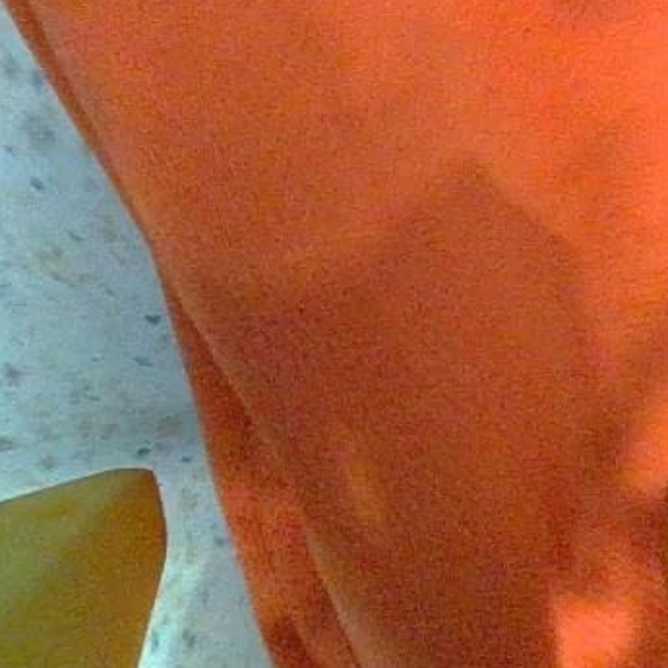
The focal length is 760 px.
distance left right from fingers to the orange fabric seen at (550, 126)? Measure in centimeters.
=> 2.0 centimeters right
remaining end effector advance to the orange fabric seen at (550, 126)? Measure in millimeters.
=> around 36 millimeters
